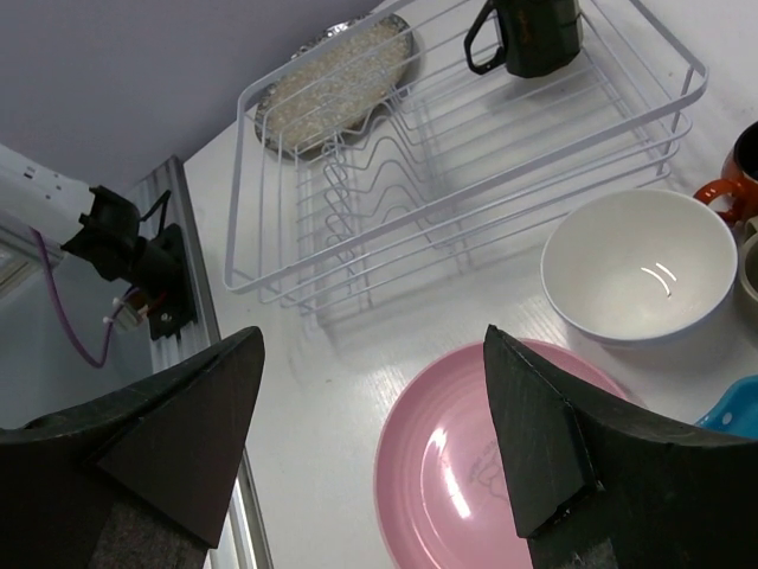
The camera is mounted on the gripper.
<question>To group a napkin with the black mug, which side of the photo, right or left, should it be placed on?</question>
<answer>right</answer>
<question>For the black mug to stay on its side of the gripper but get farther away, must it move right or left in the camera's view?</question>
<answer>right</answer>
